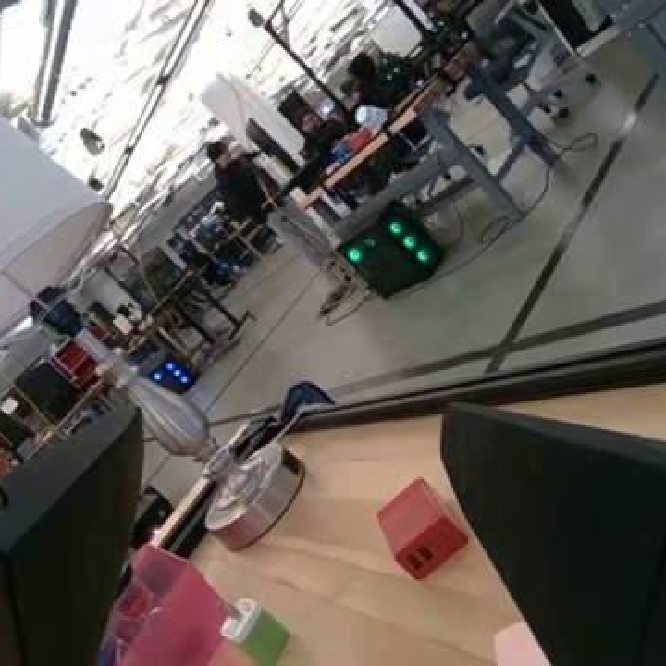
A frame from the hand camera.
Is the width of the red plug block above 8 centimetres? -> No.
